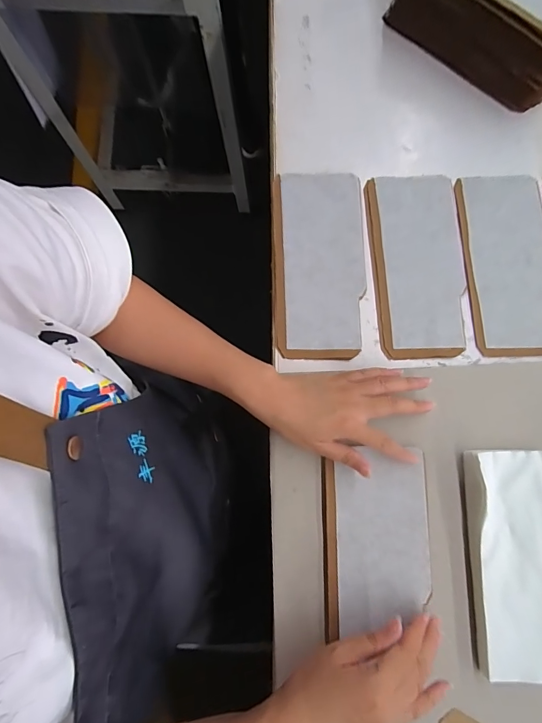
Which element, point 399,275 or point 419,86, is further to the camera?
point 419,86

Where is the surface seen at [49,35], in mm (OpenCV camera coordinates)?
(-416, -619, 810)

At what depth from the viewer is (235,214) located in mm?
1212

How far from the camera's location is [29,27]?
2.446 ft

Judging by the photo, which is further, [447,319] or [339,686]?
[447,319]

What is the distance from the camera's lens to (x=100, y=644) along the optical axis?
25.1cm

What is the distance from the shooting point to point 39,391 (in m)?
0.239

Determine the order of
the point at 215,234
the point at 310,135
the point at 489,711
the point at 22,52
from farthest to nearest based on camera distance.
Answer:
the point at 215,234, the point at 22,52, the point at 310,135, the point at 489,711

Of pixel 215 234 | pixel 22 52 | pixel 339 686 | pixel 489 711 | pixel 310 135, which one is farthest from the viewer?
pixel 215 234

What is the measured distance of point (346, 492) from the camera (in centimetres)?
39.0

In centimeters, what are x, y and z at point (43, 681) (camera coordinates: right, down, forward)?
(-12.5, 18.0, 21.5)

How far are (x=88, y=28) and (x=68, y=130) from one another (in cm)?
23.8

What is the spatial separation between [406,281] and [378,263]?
39 millimetres

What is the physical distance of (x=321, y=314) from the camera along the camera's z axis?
43.5 cm

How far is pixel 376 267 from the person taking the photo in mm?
449

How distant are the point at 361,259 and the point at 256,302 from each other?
2.743ft

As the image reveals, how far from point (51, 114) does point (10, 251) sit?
90.5 cm

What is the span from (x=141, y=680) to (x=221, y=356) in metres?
0.282

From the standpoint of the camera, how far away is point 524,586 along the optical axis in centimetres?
34.8

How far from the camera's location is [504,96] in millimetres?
490

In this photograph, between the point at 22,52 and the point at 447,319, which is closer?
the point at 447,319

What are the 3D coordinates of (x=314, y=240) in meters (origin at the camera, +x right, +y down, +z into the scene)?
(0.056, -0.139, 0.458)

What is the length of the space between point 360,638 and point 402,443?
7.27 inches
